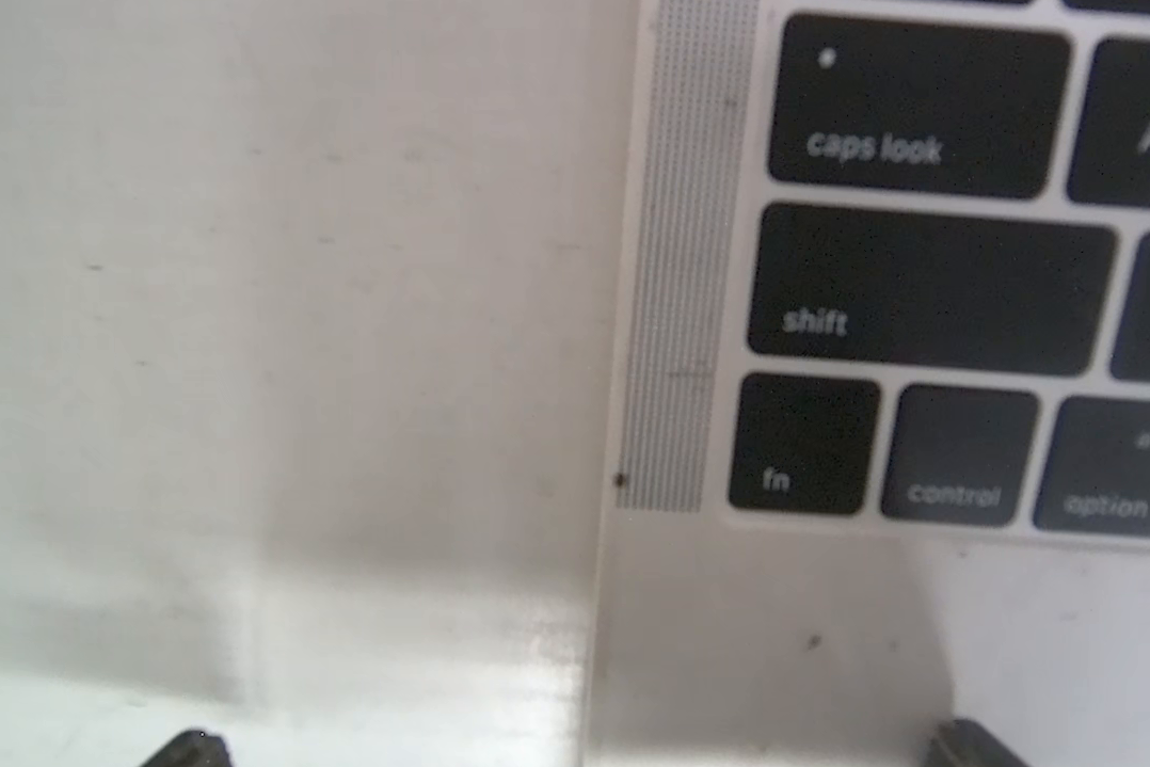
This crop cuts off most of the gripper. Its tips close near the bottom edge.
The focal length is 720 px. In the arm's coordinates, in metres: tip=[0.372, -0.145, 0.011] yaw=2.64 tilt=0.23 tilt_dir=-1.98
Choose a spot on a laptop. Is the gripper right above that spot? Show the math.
Laptop: at (1121, 248)
Going straight down, the gripper lands at: (581, 717)
Gap right in the picture ≈ 0.061 m
Gap up in the picture ≈ 0.063 m
Picture right, in the arm's axes = (cos(yaw), sin(yaw)) = (cos(2.64), sin(2.64)) = (-0.877, 0.481)
Picture up, in the arm's axes = (-sin(yaw), cos(yaw)) = (-0.481, -0.877)
Move = gap right × picture right + gap up × picture up = 0.061 × (-0.877, 0.481) + 0.063 × (-0.481, -0.877) = (-0.084, -0.026) m
Target = tip + move = (0.372, -0.145) + (-0.084, -0.026) = (0.288, -0.171) m
Distance to move = √((-0.084)² + (-0.026)²) = 0.088 m
Lined up (within 0.02 m)? 0.088 ≥ 0.02, so no
